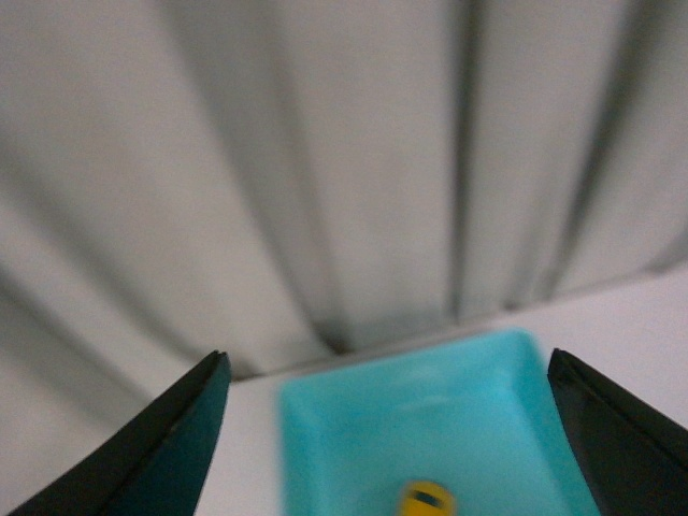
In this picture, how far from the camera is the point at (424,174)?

Roughly 31.2 cm

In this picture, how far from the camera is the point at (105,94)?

Roughly 23.7 cm

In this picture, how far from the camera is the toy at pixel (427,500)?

Roughly 39.0 cm

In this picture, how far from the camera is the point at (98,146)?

Roughly 26.1 cm

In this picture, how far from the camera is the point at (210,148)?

Roughly 27.3 cm

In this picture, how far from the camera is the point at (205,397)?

Roughly 8.4 cm

